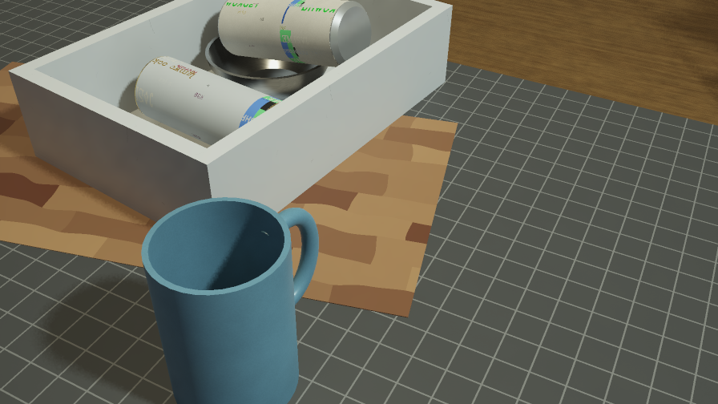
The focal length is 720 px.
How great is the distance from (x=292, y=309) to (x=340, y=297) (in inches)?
3.58

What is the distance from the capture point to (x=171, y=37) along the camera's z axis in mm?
620

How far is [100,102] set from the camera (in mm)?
486

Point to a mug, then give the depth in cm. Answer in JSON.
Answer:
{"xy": [236, 321], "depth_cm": 32.5}

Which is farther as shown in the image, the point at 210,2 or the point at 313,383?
the point at 210,2

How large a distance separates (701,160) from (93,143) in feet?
1.531

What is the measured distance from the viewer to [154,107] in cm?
56.7

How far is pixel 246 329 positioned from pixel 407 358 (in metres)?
0.118

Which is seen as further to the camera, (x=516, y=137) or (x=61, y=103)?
(x=516, y=137)

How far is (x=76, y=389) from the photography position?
15.40 inches

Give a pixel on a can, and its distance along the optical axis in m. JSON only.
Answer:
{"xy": [196, 99], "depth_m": 0.542}

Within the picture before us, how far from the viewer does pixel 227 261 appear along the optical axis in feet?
1.277

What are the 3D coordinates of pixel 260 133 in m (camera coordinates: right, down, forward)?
(-0.064, -0.044, 0.462)

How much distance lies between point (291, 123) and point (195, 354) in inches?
7.77

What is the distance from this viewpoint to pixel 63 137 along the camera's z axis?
521 mm

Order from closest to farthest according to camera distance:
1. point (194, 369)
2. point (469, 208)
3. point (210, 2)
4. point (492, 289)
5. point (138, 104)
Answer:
point (194, 369), point (492, 289), point (469, 208), point (138, 104), point (210, 2)

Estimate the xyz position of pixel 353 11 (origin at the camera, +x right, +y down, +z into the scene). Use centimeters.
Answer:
(-0.4, -15.0, 56.5)

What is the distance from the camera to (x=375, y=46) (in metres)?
0.558

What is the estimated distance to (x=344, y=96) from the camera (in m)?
0.532
